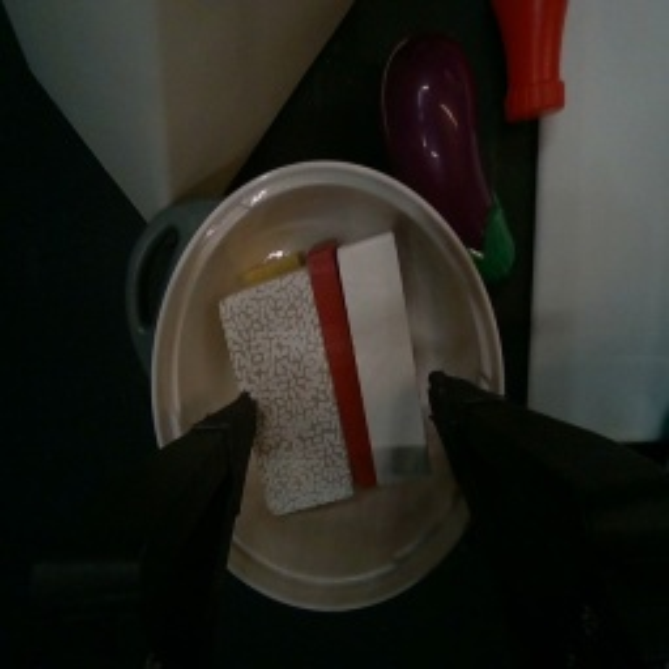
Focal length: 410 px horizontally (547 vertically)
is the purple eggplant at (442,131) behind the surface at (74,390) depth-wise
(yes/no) No
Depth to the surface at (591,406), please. It's 6.8 inches away.
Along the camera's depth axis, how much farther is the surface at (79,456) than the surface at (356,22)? That's about 1.3 inches.
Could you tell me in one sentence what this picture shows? A dim view from above shows two dark gripper fingers over a pale oval dish holding box-like items, with a toy vegetable and a red object lying nearby on a dark surface.
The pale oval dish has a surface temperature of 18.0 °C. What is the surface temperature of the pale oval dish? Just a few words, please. 18.0 °C
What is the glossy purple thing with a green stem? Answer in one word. Eggplant
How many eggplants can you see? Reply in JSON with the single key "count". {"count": 1}
